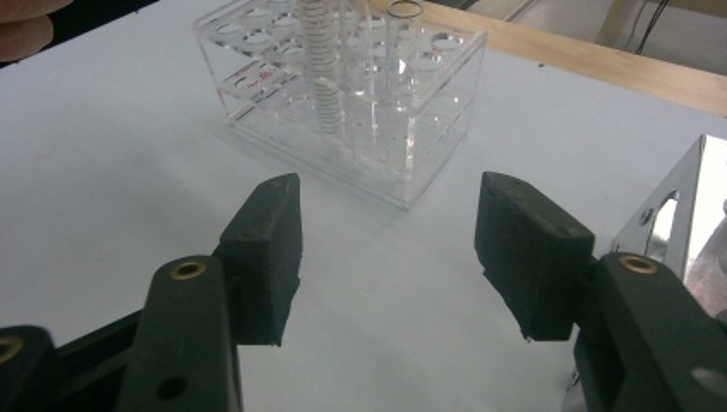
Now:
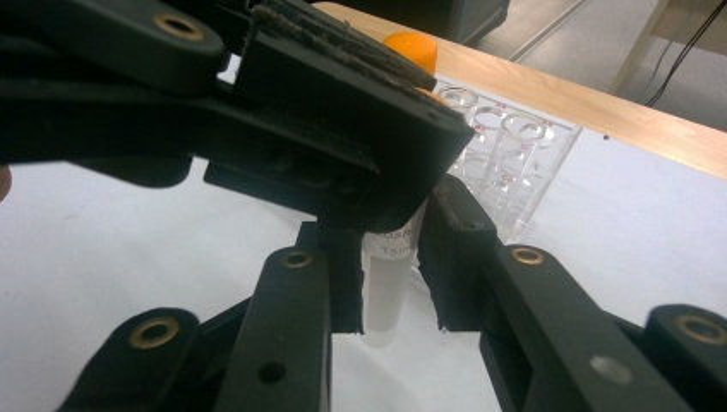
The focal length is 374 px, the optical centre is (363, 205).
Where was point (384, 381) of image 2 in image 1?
[321, 265]
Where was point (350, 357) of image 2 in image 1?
hidden
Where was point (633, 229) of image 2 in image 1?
[557, 137]
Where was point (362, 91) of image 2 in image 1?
moved
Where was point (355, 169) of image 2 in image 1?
moved
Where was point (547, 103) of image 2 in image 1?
[495, 44]
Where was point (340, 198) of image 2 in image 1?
moved
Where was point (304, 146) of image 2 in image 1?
out of view
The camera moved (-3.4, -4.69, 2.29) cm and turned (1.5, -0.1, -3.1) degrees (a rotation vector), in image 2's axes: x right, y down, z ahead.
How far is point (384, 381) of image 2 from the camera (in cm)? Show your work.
Same point in image 1: (321, 265)
Lens distortion: small
Corrected for the turn = (321, 265) rotated by (-1.5, 0.1, 3.1) degrees = (318, 273)
Shift in y = 273 − 381 = -108 px
Pixels from centre = 273 − 205 = 68 px
Depth = (focal length × move down − pixels from centre × move ahead) ÷ shift = (374 × (-4.69) − 68 × 2.29) ÷ (-108) = (-1754.06 − 155.72) ÷ (-108) = -1909.78 ÷ (-108) = 17.7 cm
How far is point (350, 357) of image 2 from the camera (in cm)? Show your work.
Same point in image 1: hidden, so can't triangulate
Depth by eye ≈ 18.3 cm
